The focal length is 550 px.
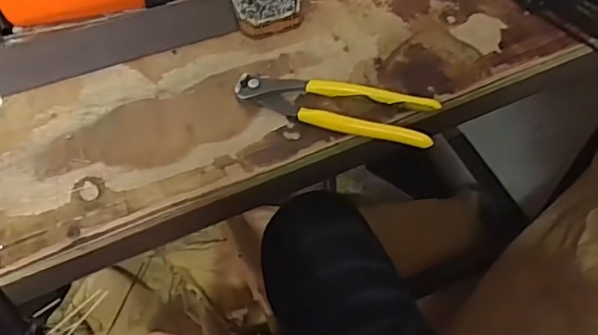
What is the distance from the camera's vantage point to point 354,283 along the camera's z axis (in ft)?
1.471

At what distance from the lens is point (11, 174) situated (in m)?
0.436

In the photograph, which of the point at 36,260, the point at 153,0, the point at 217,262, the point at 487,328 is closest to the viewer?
the point at 36,260

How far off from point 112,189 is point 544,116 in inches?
26.11

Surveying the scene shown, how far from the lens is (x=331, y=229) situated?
1.505ft

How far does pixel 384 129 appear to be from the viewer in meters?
0.427

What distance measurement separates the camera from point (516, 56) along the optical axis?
0.471m

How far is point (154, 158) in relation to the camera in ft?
1.444

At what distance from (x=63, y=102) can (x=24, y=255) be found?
141 mm

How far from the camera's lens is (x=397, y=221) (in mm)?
1174

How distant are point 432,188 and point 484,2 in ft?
2.083

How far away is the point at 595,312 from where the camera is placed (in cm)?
54.2

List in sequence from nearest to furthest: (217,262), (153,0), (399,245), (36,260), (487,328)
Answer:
(36,260) < (153,0) < (487,328) < (217,262) < (399,245)

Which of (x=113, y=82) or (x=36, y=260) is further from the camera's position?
(x=113, y=82)

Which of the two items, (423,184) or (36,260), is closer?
(36,260)

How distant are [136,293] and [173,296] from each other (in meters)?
0.074

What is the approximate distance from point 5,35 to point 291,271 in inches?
13.62

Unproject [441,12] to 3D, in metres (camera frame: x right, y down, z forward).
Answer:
(0.131, -0.143, 0.505)

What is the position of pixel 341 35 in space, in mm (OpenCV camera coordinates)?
(39, -121, 499)

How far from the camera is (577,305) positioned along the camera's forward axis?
56.8 cm

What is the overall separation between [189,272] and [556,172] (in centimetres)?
67.3

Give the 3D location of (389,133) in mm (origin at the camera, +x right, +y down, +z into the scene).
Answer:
(71, -26, 427)
